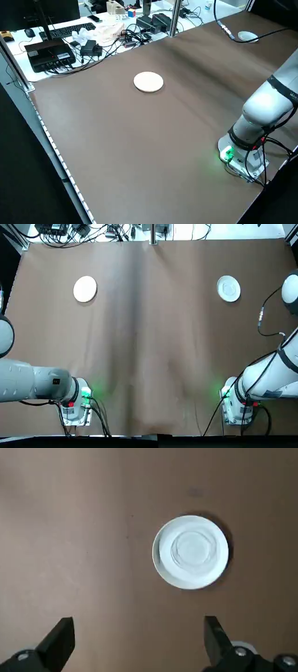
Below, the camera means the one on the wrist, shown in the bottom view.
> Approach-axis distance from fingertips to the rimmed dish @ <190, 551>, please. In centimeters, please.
40.2 centimeters
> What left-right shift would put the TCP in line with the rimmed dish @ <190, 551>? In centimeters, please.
10.2 centimeters to the right
